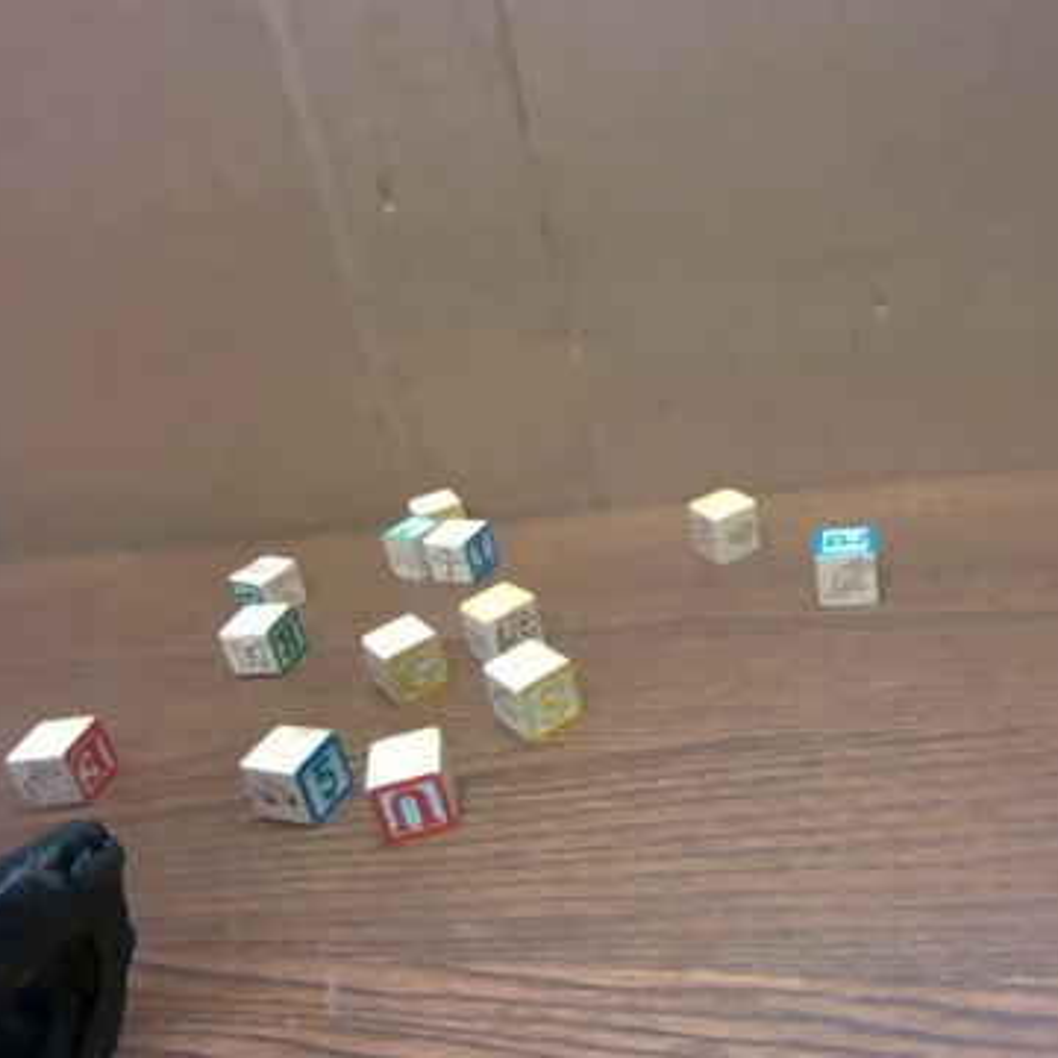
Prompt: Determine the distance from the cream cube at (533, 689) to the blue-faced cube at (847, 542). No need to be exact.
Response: That's roughly 18 cm.

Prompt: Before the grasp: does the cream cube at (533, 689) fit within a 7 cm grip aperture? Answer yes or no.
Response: yes

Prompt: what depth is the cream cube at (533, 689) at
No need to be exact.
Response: It's about 42 cm away.

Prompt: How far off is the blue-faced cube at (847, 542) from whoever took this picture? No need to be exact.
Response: About 48 cm from the camera.

